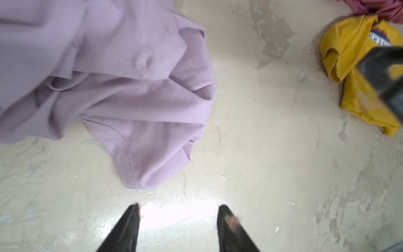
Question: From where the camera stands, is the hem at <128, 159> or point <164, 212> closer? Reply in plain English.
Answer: Weighing the hem at <128, 159> against point <164, 212> for camera distance, the nearer is the hem at <128, 159>.

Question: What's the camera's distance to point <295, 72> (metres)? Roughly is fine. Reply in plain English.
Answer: Point <295, 72> appears at a camera distance of 0.35 m.

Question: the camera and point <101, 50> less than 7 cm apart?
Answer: No.

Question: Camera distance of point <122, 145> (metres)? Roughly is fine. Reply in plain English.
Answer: Seen from the camera, point <122, 145> lies at a depth of 0.20 m.

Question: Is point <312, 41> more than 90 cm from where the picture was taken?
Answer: No.

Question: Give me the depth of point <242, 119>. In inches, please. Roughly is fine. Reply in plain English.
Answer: The distance from the camera to point <242, 119> is 11 in.

